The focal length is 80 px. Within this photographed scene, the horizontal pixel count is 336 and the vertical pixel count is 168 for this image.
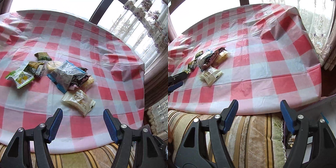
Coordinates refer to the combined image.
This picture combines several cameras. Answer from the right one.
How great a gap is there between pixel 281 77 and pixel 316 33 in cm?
93.6

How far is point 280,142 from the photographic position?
122mm

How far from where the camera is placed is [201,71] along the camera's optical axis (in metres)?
0.27

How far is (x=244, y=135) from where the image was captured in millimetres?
115

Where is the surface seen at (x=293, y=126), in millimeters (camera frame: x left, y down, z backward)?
(-40, 43, -64)

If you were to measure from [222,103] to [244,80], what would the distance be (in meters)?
0.08

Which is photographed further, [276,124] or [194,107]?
[194,107]

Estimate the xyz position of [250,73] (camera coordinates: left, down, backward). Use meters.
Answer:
(0.005, -0.029, -0.224)

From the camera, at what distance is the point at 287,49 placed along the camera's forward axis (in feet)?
0.79

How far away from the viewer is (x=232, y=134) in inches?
4.46

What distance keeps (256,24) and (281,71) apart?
30.6cm

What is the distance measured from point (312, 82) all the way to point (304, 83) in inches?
1.10

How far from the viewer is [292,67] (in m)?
0.21

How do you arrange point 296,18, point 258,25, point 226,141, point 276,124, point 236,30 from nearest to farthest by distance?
point 226,141 → point 276,124 → point 296,18 → point 258,25 → point 236,30

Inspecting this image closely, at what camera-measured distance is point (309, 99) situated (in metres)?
0.16

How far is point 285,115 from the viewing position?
86 millimetres

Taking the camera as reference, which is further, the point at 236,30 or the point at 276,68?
the point at 236,30

